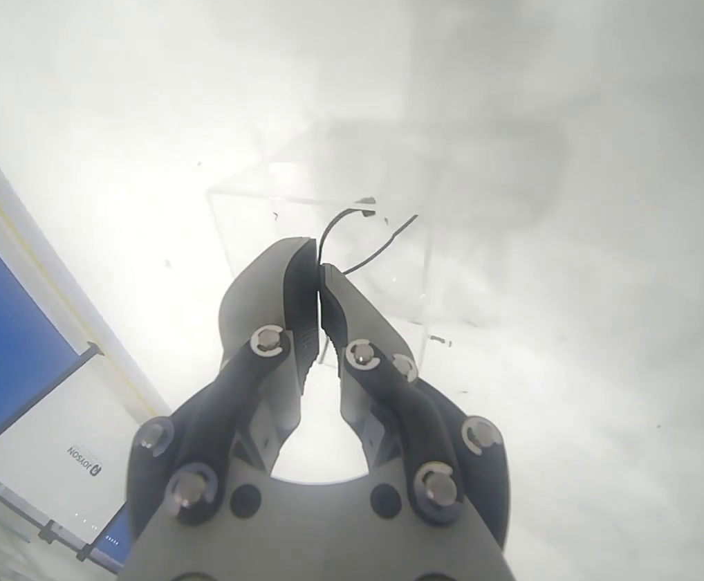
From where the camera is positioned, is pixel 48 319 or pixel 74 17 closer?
pixel 74 17

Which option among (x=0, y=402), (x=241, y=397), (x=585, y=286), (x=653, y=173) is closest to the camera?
(x=241, y=397)

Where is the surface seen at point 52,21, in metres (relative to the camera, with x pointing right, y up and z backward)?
(-0.171, 0.154, -0.153)

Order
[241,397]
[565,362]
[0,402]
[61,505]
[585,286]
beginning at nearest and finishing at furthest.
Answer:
[241,397], [585,286], [565,362], [0,402], [61,505]

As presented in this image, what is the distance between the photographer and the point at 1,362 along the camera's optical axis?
203.4 centimetres

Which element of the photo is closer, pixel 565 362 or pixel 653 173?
pixel 653 173

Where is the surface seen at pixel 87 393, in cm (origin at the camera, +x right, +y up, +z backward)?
(-225.1, -89.3, -261.4)

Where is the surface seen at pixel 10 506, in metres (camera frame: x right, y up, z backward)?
(-2.561, -1.650, -2.154)

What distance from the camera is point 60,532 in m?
2.52

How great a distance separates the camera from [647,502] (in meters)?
0.21

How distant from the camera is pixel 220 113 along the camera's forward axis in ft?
0.51

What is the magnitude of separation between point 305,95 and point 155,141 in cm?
10.7

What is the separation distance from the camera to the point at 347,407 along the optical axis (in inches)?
3.65

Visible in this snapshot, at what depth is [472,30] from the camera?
10.3cm

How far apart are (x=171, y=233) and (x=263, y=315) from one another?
0.18 metres

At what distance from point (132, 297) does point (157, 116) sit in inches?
8.09

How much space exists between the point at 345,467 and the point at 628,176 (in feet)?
1.12

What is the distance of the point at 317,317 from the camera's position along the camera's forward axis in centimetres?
10.8

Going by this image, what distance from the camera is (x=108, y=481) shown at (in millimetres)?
2765

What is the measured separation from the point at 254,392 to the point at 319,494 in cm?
2.7

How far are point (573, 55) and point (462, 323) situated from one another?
0.398ft

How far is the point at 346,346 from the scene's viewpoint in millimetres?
92

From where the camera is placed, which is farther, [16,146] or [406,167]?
[16,146]
